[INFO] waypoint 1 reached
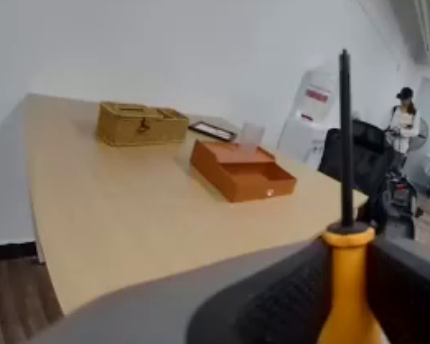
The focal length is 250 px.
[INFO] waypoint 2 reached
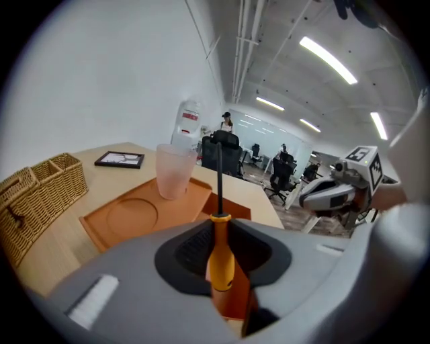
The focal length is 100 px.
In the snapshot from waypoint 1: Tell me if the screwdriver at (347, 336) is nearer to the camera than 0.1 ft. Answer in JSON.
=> {"estimate": false}
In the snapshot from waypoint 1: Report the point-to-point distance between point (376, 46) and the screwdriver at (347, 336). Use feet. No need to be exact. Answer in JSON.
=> {"estimate_ft": 11}
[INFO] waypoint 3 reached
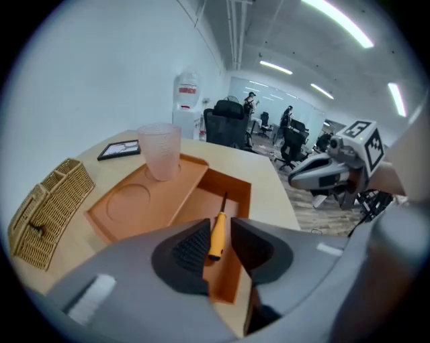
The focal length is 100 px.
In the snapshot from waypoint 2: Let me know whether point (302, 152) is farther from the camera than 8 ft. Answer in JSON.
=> {"estimate": true}
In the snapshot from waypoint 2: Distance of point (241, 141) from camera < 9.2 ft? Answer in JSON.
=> {"estimate": false}
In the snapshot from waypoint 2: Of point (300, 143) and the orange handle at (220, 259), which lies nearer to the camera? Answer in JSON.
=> {"estimate": "orange handle at (220, 259)"}
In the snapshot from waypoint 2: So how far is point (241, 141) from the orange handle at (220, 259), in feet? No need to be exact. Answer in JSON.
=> {"estimate_ft": 16}
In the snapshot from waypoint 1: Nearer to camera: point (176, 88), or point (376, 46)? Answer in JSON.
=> {"estimate": "point (176, 88)"}
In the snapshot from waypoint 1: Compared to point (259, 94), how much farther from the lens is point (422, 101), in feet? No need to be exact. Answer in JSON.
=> {"estimate_ft": 6}
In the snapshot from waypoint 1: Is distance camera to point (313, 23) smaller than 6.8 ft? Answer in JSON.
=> {"estimate": true}
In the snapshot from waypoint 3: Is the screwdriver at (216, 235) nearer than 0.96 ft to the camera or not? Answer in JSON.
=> {"estimate": true}
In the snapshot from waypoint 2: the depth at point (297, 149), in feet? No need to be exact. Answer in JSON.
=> {"estimate_ft": 14}
